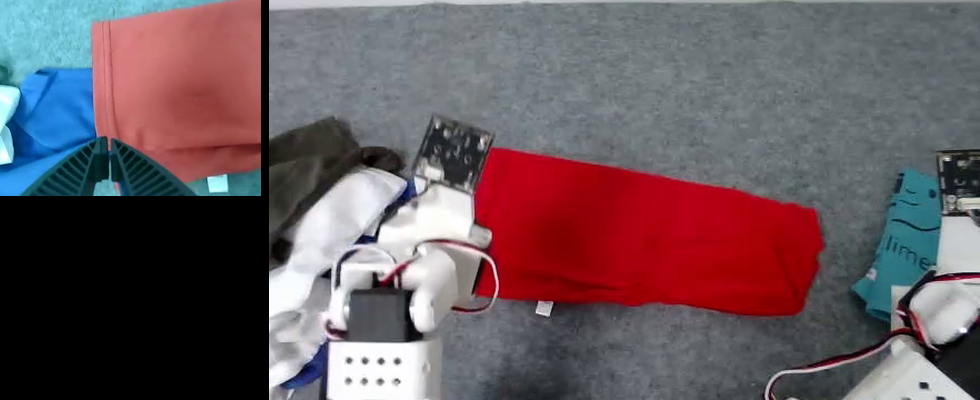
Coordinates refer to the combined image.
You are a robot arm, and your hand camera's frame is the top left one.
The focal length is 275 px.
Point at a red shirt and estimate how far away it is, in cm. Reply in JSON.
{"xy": [205, 78], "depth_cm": 24.1}
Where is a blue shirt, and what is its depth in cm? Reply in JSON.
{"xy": [52, 127], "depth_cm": 25.6}
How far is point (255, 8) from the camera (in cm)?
25.0
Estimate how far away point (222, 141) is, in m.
0.221
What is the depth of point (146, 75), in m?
0.250
